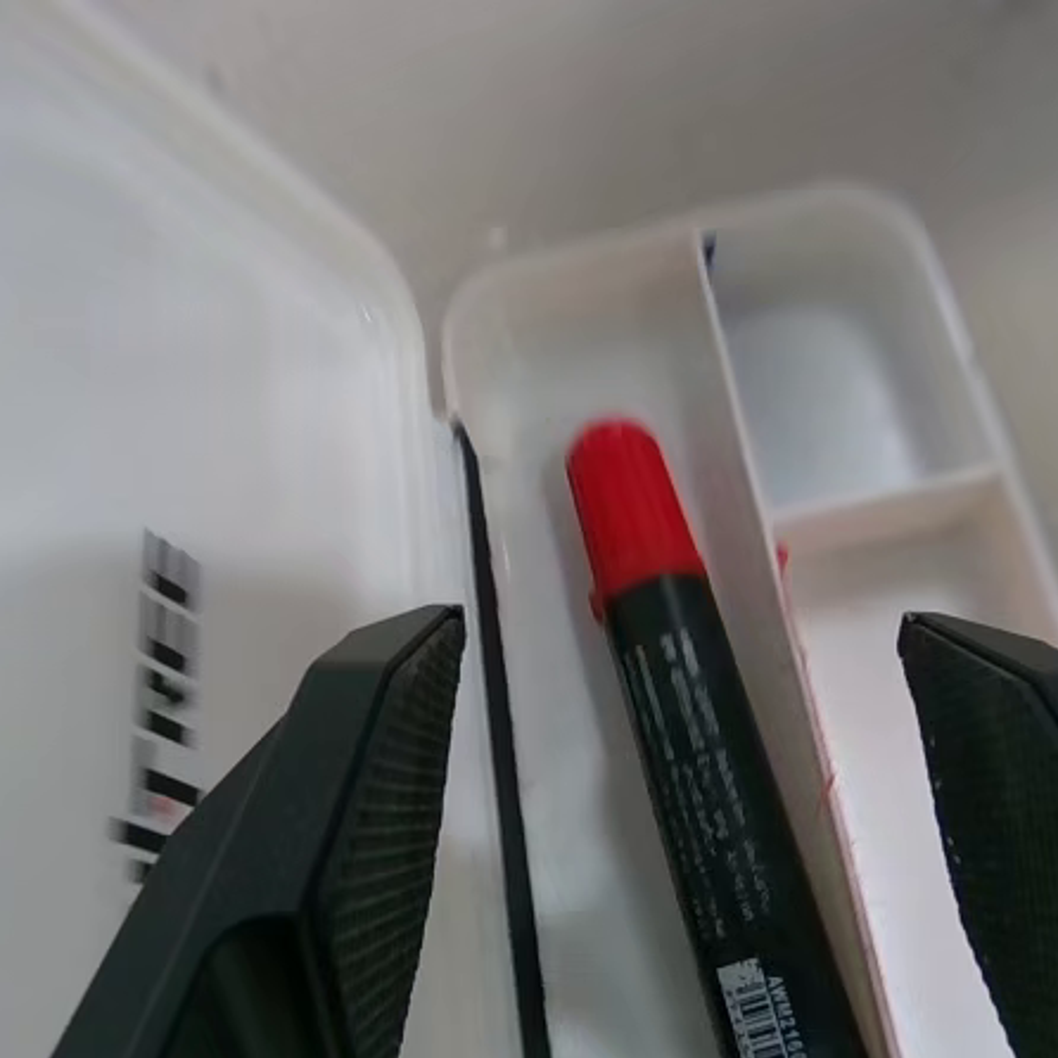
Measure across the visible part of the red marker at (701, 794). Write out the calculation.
True span ≈ 1.8 cm
Edge pixels: (654, 809), (772, 772)
Span in pixels = sqrt((772 - 654)^2 + (809 - 772)^2) = 124 px
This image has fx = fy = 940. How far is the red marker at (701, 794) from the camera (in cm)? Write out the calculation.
Depth = focal length * true span / span in pixels = 940 * 1.8 / 124 = 13.6 cm
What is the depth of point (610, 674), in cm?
15.7
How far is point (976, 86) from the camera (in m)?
0.190
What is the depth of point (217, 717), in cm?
11.3
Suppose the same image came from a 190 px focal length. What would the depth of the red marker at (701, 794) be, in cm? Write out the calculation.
Depth = focal length * true span / span in pixels = 190 * 1.8 / 124 = 2.8 cm
